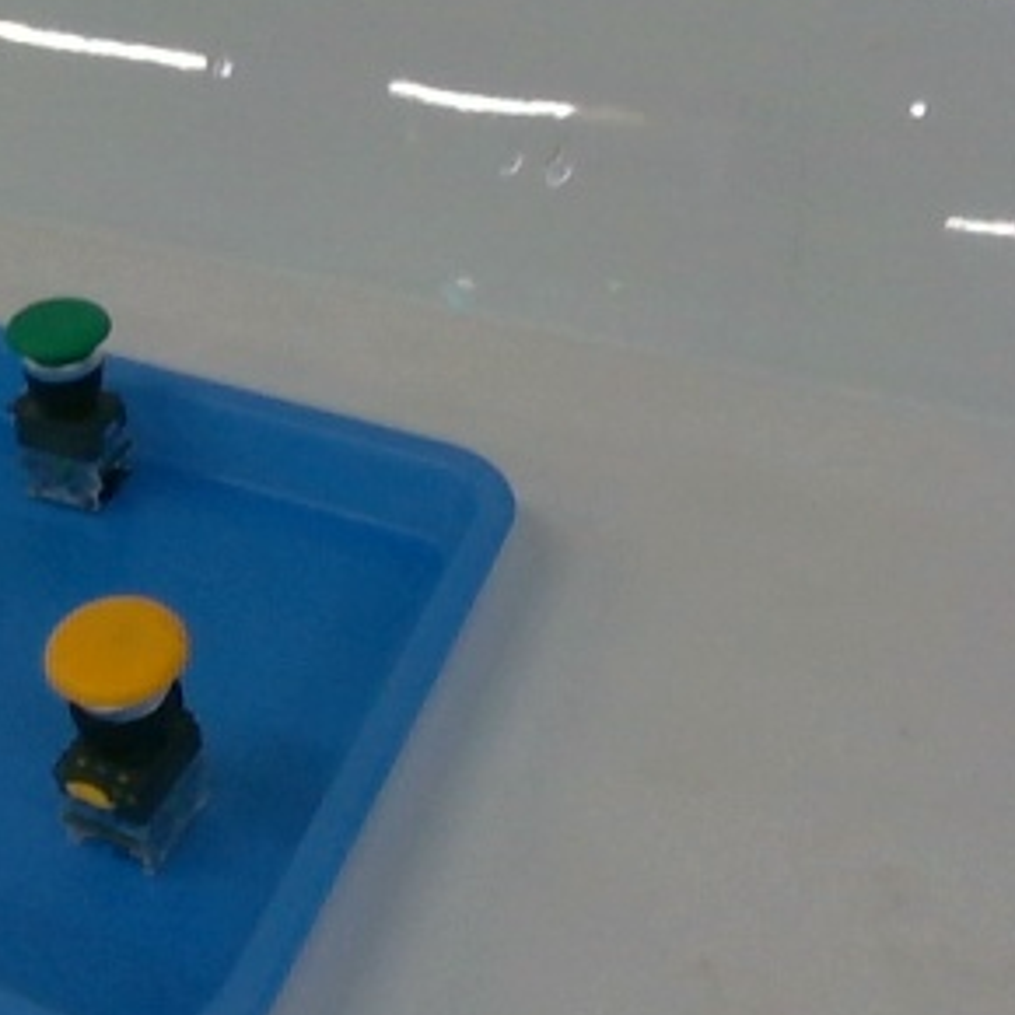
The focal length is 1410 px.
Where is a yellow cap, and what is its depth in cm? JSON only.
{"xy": [120, 652], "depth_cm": 37.1}
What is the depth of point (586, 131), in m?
0.649
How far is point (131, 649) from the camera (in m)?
0.371
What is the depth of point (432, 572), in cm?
50.7
